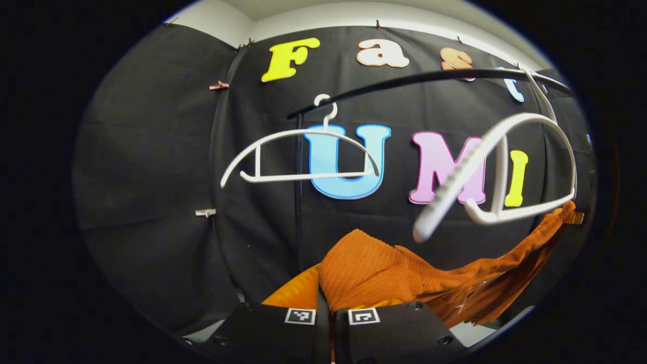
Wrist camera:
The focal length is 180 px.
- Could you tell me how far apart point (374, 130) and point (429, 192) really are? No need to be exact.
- It comes to 33 centimeters.
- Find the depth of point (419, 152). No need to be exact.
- Point (419, 152) sits about 55 centimeters away.
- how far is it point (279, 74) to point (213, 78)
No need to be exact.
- ~44 centimeters
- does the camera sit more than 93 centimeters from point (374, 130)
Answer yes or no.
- no
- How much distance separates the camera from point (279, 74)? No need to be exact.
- The camera is 70 centimeters from point (279, 74).
